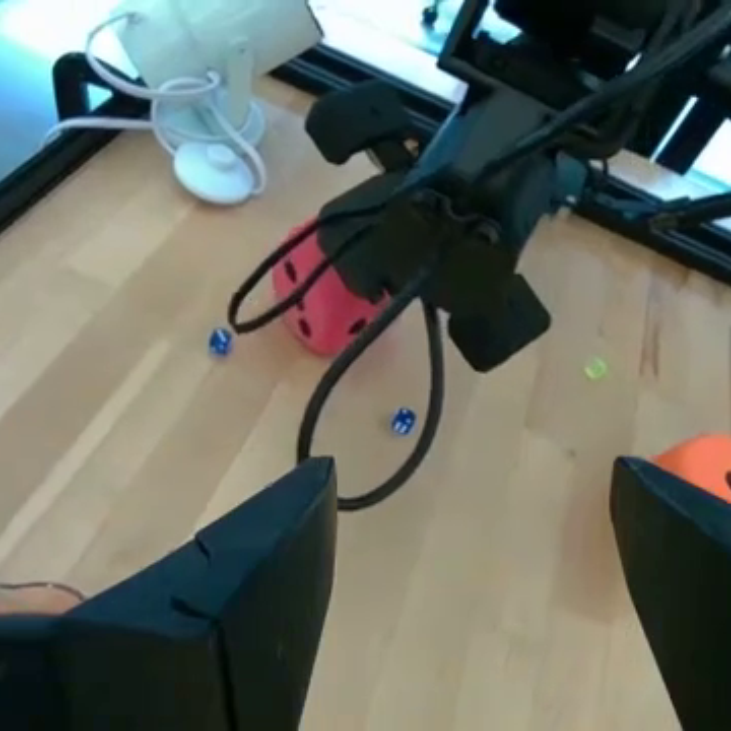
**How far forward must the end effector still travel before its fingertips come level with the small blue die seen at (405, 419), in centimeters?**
The approach-axis offset between the TCP and the small blue die seen at (405, 419) is 36.6 centimeters.

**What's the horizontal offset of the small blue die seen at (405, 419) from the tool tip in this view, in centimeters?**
Lining my fingers up with the small blue die seen at (405, 419) takes a sideways move of 1.4 centimeters left.

